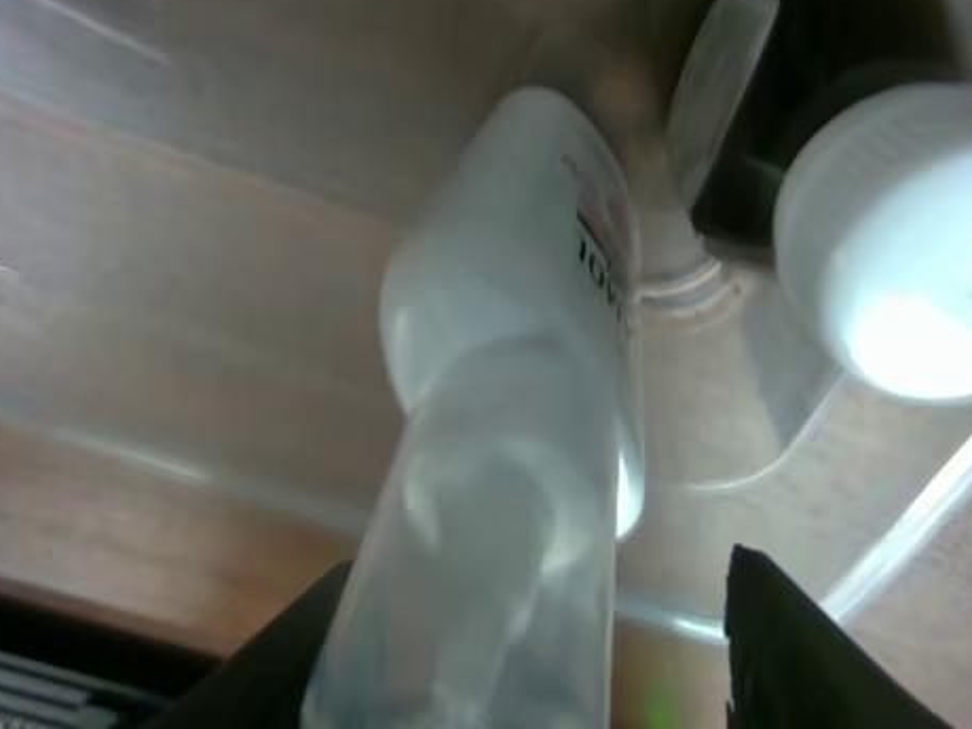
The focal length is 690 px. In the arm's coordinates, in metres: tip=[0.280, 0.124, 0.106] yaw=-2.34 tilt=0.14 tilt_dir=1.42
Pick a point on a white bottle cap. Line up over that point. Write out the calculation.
White bottle cap: pixel (960, 218)
Spot straight below the gripper: (567, 270)
Offset right in the picture ≈ 0.041 m
Offset up in the picture ≈ 0.057 m
Picture right, in the arm's axes = (cos(yaw), sin(yaw)) = (cos(-2.34), sin(-2.34)) = (-0.696, -0.718)
Picture up, in the arm's axes = (-sin(yaw), cos(yaw)) = (0.718, -0.696)
Move = offset right · picture right + offset up · picture up = 0.041 · (-0.696, -0.718) + 0.057 · (0.718, -0.696) = (0.012, -0.069) m
New position = tip + move = (0.280, 0.124) + (0.012, -0.069) = (0.292, 0.055) m
Distance to move = √(0.012² + (-0.069)²) = 0.070 m
Lined up already (within 0.02 m)? 0.070 ≥ 0.02, so no
